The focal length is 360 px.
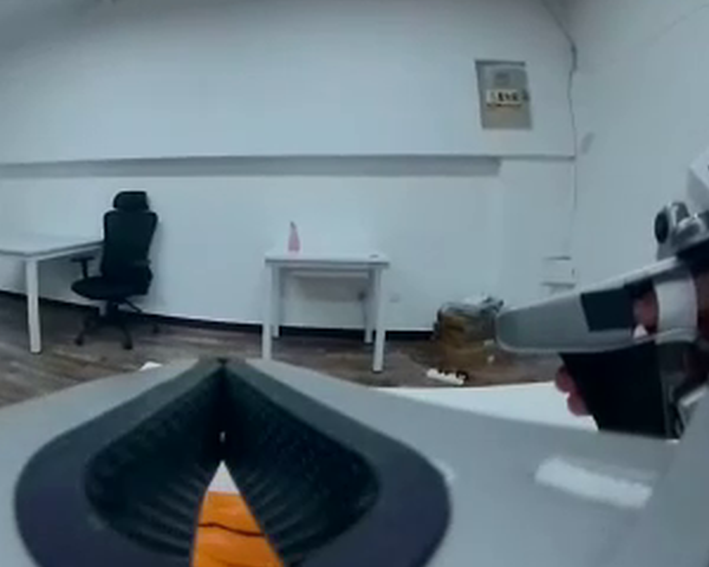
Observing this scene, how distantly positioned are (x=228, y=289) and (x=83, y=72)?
210.3 centimetres

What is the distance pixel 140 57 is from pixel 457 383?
3.019 meters

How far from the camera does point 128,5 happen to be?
1796mm

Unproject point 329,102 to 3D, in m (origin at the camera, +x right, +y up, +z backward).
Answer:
(-0.108, 1.187, -2.210)

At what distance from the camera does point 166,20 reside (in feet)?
6.189

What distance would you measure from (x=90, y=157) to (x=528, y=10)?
3520 millimetres

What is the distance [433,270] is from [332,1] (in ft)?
6.608

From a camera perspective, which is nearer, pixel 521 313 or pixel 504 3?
pixel 521 313

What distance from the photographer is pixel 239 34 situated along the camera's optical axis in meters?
2.004

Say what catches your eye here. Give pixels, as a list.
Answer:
- box (239,535)

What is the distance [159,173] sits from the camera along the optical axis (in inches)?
87.37

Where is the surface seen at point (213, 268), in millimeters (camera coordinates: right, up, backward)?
(-983, 84, -2433)

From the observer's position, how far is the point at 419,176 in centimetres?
245.2

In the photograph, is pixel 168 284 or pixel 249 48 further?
pixel 168 284

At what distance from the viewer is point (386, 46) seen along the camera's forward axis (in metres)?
2.168

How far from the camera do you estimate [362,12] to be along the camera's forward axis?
2.090 m

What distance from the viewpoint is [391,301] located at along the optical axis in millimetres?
2640
